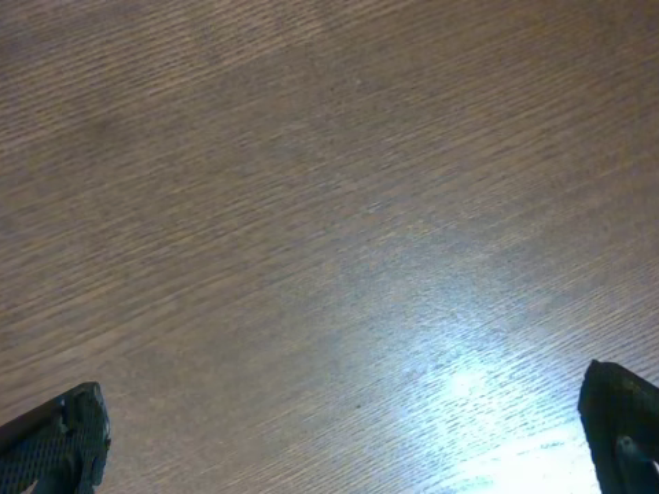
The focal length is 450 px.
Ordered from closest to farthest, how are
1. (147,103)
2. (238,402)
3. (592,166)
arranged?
1. (147,103)
2. (238,402)
3. (592,166)

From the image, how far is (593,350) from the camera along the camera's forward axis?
0.904 feet

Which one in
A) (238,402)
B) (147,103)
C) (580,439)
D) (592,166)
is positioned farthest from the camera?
(580,439)

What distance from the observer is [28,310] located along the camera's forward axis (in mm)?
200

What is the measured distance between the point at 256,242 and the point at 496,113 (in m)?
0.147

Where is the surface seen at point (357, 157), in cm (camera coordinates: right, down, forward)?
(1.4, -4.6, 22.7)

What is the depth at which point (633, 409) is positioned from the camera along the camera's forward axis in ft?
0.246

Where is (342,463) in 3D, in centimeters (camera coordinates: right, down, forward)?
(0.7, 11.9, 24.5)

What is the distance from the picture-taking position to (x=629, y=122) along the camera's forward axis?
0.263 meters

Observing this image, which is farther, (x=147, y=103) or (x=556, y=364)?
(x=556, y=364)

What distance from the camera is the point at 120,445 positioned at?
0.216m

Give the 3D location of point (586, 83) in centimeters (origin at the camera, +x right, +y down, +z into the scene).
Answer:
(14.6, -9.3, 25.3)

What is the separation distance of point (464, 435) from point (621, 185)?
175 mm

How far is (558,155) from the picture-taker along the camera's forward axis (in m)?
0.254

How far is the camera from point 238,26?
0.207 m

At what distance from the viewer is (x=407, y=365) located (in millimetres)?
247

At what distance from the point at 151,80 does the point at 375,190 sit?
119 millimetres

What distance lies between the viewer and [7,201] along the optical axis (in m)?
0.193

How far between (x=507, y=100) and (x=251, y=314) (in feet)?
0.585

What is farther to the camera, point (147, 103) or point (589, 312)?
point (589, 312)

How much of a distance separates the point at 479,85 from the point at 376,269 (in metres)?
0.113

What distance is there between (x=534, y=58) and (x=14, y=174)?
267 millimetres
